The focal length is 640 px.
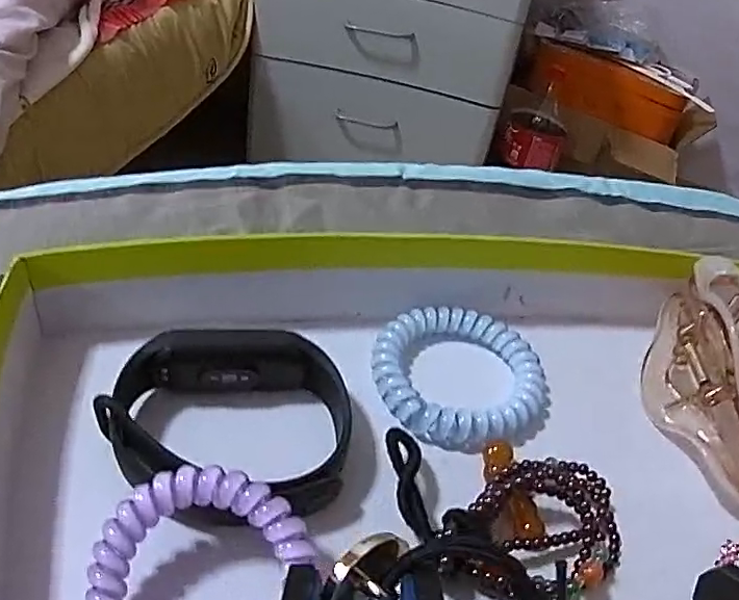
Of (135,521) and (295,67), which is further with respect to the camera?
(295,67)

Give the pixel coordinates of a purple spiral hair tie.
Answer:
(181, 577)

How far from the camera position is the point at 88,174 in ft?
2.214

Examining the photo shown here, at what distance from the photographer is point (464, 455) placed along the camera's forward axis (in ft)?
0.569

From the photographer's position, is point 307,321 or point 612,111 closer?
point 307,321

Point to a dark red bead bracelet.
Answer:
(535, 515)

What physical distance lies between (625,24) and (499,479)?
118.2 centimetres

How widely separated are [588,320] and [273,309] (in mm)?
113

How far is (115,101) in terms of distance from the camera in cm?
68.5

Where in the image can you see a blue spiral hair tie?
(457, 380)

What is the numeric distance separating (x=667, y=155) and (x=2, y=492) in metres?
1.153

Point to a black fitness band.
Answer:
(223, 421)

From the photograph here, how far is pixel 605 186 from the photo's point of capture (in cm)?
30.9

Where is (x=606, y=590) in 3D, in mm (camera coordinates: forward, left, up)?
(148, -64, -74)

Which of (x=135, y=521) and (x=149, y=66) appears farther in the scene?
(x=149, y=66)

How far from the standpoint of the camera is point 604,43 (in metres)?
1.086

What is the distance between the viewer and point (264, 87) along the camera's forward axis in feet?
3.159

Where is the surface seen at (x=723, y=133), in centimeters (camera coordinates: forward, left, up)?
(122.2, -76.5, 39.6)

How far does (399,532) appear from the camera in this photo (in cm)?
15.3

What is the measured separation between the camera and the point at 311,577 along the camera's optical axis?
0.345 feet
